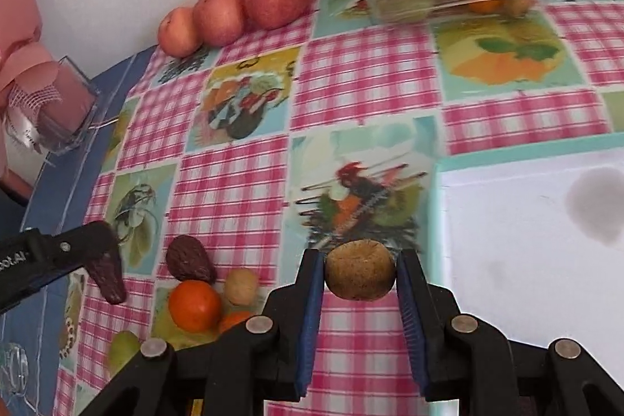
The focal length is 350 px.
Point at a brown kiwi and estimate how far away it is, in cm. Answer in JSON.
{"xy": [359, 270], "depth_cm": 11.7}
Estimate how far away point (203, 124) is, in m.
0.32
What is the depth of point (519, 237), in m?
0.19
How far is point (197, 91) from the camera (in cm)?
35.8
